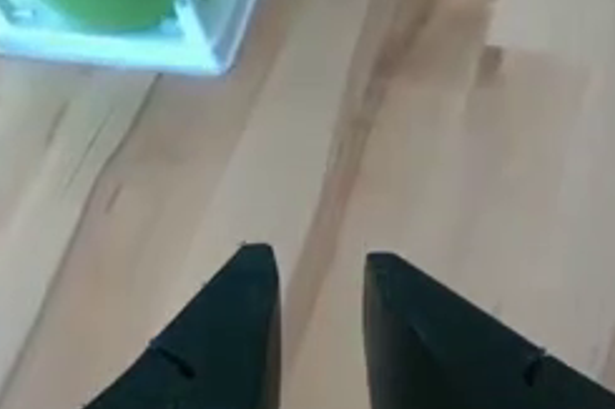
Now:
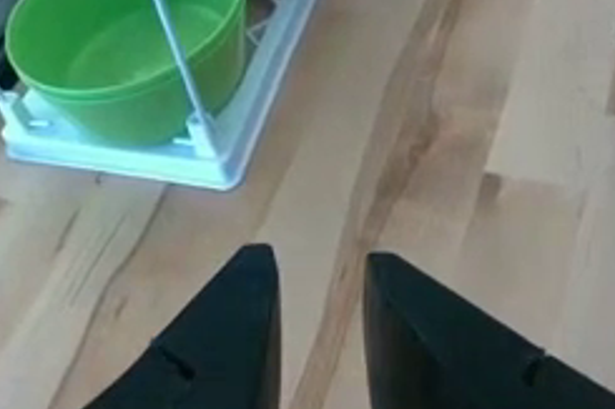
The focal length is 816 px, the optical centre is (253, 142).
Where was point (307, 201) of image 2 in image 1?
[301, 82]
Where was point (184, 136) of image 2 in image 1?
[172, 18]
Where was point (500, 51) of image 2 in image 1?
out of view
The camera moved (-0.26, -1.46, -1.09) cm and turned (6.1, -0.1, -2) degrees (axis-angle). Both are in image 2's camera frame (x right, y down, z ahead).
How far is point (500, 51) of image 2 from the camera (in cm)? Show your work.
Same point in image 1: out of view, so can't triangulate
Depth by eye ≈ 40.4 cm
